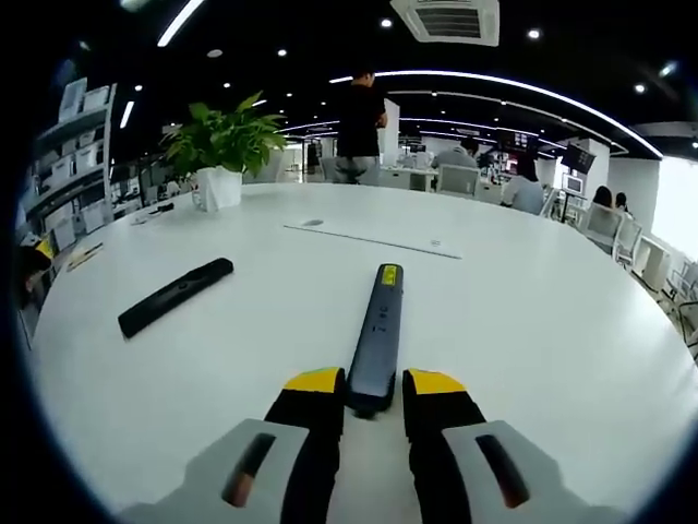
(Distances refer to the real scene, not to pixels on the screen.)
As the crow flies, the spot at pixel (x=418, y=120) to the spot at pixel (x=329, y=243) is 6.14 meters.
When the spot at pixel (x=418, y=120) and the spot at pixel (x=296, y=276) are compared by distance to the camera, the closer is the spot at pixel (x=296, y=276).
From the look of it, the spot at pixel (x=423, y=129) is 5.10 meters from the camera.
The z-distance from the camera to the spot at pixel (x=452, y=192) is 2.23 meters.
